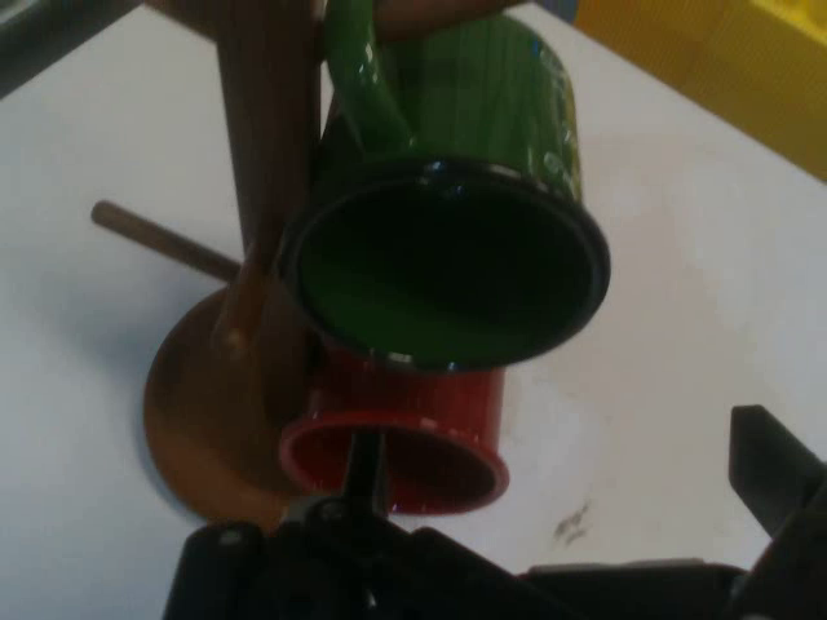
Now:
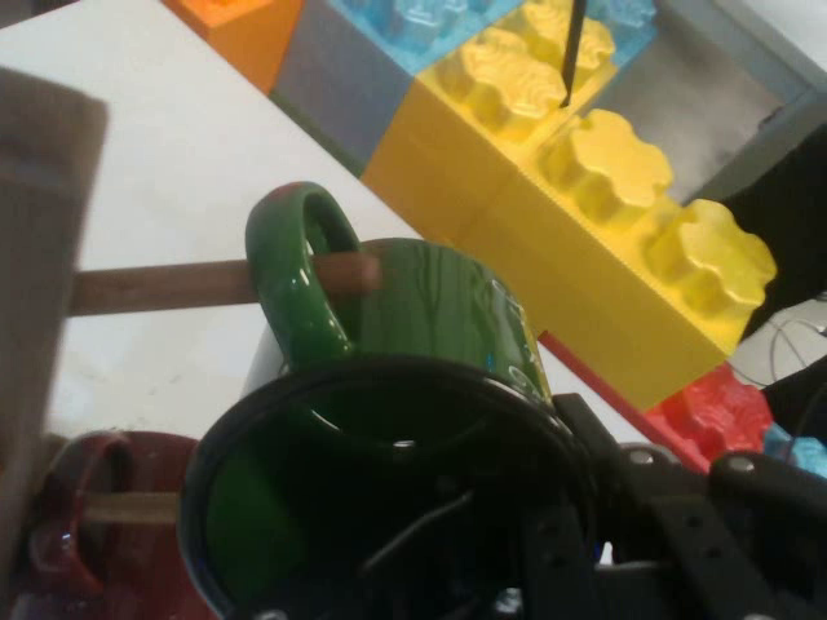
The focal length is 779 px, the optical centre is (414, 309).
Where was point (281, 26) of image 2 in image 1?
out of view
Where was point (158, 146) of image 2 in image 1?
hidden
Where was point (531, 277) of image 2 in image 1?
[765, 112]
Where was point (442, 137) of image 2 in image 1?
out of view
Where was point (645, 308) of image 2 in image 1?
out of view
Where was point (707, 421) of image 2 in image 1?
out of view
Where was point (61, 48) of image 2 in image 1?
out of view
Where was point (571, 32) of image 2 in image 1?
out of view
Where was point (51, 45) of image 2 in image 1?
out of view
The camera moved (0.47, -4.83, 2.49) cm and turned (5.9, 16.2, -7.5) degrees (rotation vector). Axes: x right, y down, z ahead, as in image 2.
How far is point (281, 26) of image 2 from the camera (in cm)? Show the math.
In image 1: out of view, so can't triangulate
Depth by eye: about 88.7 cm
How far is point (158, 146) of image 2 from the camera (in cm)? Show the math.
In image 1: hidden, so can't triangulate
Depth by eye: about 54.1 cm
